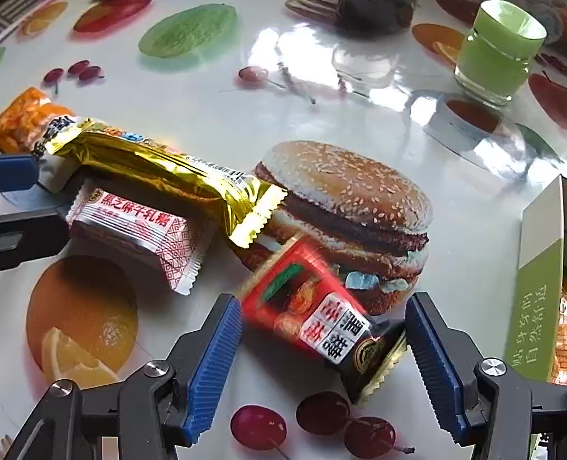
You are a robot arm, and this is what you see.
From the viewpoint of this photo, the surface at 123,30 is 0.24 metres away.
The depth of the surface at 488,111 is 0.20 metres.
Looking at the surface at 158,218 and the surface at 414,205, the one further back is the surface at 414,205.
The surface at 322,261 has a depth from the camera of 0.13 metres.
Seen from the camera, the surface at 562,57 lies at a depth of 0.25 metres.
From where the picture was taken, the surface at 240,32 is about 0.23 metres away.
